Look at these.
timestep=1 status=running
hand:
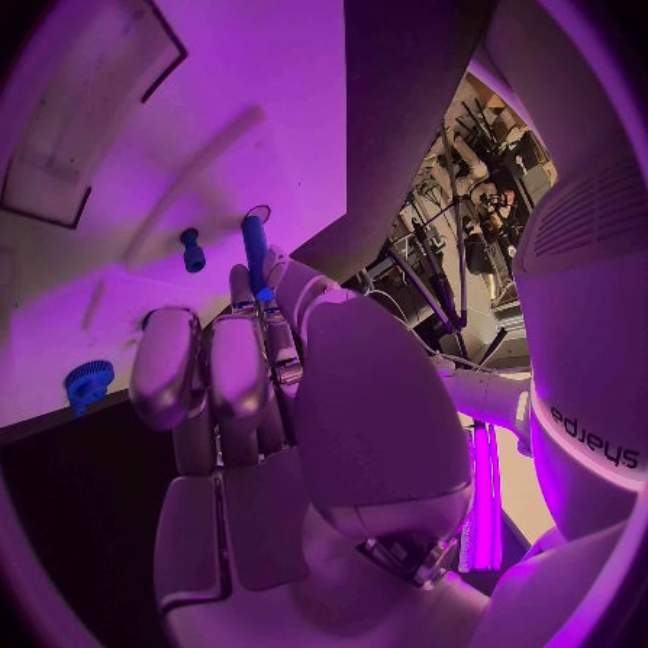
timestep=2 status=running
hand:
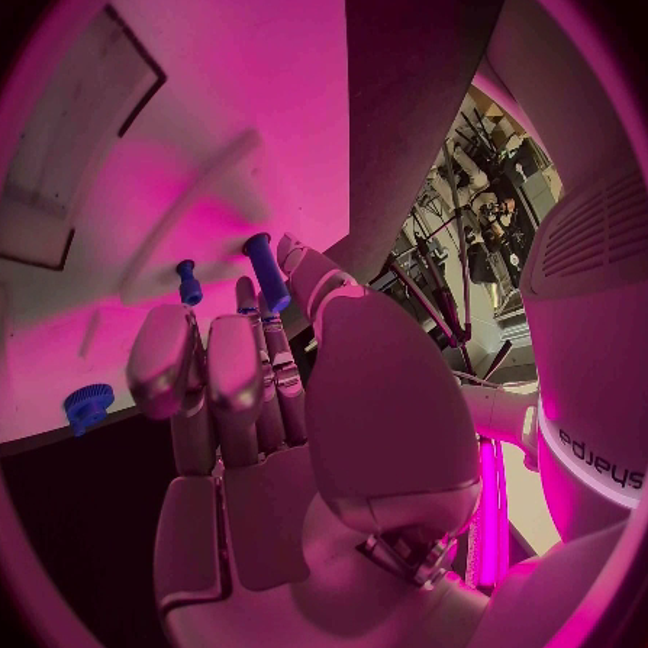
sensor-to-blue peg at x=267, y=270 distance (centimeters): 12
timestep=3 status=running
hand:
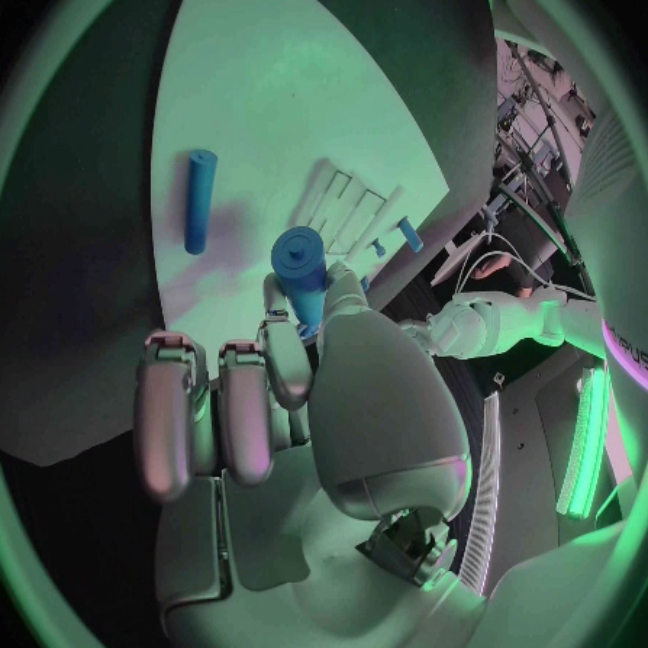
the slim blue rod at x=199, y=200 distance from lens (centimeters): 8
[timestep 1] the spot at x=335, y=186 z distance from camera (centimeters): 17
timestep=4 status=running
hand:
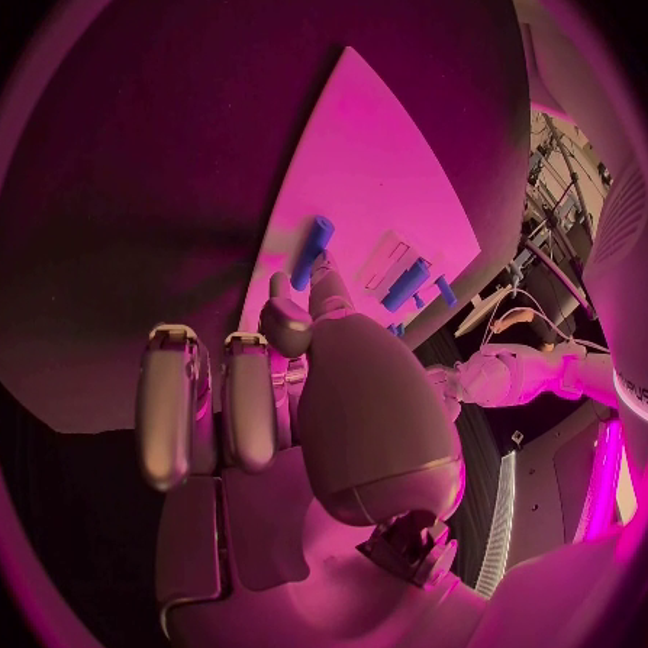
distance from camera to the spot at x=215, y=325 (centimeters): 16
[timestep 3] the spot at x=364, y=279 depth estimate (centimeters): 35
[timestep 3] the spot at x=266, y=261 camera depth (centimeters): 17
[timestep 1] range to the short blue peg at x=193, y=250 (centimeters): 10
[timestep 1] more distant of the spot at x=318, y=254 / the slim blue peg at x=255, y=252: spot at x=318, y=254
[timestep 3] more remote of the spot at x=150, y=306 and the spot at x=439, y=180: spot at x=439, y=180
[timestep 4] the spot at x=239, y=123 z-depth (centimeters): 7
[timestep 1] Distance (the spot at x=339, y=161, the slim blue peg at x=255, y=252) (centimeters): 9
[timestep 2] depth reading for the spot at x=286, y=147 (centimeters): 8
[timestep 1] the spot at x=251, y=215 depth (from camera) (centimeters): 13
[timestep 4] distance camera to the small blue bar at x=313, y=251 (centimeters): 13
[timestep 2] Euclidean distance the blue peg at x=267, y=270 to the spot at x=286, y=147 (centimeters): 6
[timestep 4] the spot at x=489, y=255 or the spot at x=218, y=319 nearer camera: spot at x=218, y=319
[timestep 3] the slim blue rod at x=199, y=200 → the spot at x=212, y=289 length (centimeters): 9
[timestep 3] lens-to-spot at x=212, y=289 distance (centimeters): 15
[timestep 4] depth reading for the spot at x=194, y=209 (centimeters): 9
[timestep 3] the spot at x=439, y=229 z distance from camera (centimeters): 44
